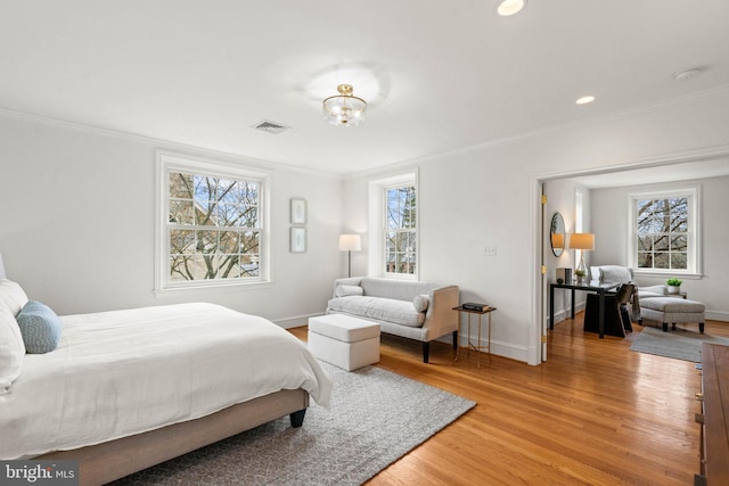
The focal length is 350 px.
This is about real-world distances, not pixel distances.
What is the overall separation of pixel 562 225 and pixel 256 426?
5556 mm

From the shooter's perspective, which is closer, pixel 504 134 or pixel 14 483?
pixel 14 483

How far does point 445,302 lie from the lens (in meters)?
3.96

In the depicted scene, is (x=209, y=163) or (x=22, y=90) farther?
(x=209, y=163)

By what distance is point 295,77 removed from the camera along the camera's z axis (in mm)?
2549

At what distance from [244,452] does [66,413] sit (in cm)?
97

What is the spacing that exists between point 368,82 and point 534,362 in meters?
3.22

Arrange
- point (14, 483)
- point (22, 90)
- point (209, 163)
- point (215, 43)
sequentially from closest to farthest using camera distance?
point (14, 483) < point (215, 43) < point (22, 90) < point (209, 163)

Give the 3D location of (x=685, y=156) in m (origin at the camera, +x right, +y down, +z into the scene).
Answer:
(2.58, -0.70, 2.82)

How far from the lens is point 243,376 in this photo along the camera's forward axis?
2.09 m

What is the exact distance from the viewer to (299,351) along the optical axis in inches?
93.1

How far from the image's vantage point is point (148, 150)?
3.99 m

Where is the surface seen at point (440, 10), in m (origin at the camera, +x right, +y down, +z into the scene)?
(0.39, -1.20, 1.80)

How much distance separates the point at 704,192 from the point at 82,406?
28.5ft

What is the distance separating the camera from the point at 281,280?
205 inches

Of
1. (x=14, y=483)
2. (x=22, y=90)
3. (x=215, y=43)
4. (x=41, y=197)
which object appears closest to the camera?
(x=14, y=483)

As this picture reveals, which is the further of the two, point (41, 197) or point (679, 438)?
point (41, 197)

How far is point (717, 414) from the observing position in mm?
1163

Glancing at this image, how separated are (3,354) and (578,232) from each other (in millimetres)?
7426

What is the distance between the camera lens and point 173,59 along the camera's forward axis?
7.54 feet

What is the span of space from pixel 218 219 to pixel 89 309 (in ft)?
5.71

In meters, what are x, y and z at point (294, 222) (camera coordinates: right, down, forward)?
(-1.07, -0.31, 5.32)

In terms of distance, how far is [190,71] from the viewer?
245cm
